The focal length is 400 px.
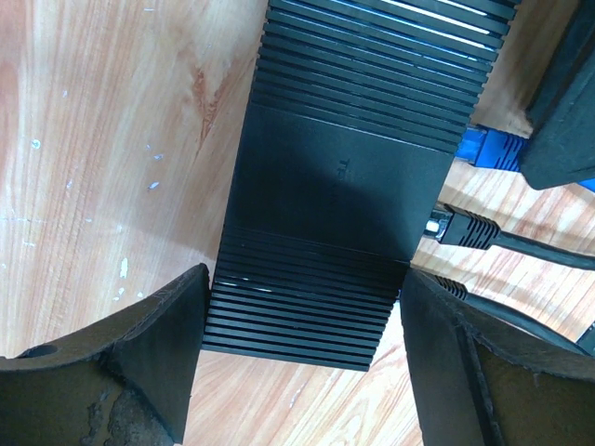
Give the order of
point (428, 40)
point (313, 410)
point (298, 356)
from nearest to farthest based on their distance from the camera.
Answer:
point (428, 40) → point (298, 356) → point (313, 410)

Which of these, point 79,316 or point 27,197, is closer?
point 27,197

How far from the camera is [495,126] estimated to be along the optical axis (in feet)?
0.478

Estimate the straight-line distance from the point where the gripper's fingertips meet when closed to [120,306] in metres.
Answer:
0.080

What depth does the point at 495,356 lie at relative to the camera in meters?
0.073

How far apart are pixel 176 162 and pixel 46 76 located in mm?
47

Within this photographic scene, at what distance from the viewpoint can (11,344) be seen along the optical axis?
17.2 cm

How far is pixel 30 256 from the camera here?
15.6cm

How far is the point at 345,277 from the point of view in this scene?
0.449ft

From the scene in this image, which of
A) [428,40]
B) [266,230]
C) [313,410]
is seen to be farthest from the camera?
[313,410]

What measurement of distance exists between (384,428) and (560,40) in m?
0.193

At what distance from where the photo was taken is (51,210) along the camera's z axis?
0.148 metres

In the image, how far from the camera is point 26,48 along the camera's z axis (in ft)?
0.414

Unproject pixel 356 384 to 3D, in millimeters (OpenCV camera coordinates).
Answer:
(29, 79, 195)

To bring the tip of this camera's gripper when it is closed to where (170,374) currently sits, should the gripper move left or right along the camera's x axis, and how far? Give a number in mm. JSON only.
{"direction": "left", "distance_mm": 35}

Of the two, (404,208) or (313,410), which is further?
(313,410)

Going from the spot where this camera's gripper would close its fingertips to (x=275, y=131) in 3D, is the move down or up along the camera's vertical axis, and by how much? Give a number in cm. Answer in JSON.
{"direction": "up", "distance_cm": 4.5}

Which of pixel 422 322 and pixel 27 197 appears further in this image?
pixel 27 197

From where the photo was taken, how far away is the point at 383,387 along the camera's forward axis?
0.197 m

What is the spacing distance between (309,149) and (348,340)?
2.87 inches

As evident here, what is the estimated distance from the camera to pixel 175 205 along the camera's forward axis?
15.1 centimetres

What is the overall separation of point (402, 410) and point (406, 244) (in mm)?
116

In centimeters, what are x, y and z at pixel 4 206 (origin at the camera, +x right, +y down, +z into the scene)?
(-10.6, -0.6, 14.7)

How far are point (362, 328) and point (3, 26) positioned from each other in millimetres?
152

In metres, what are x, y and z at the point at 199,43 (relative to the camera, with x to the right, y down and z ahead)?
(-0.031, -0.057, 0.129)

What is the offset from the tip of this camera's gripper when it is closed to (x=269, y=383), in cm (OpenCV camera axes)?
(-1.6, 5.8, 4.2)

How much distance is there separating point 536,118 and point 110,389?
0.496 ft
